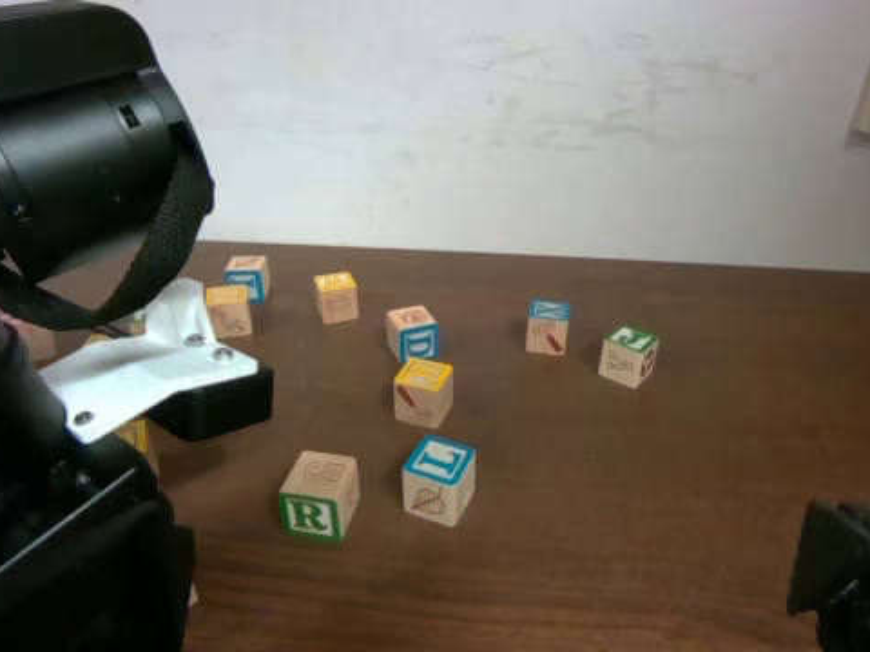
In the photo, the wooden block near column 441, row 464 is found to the left of the gripper.
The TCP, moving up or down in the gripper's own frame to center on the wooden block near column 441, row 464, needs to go 0.12 m down.
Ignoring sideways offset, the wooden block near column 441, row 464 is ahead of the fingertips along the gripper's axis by 0.17 m.
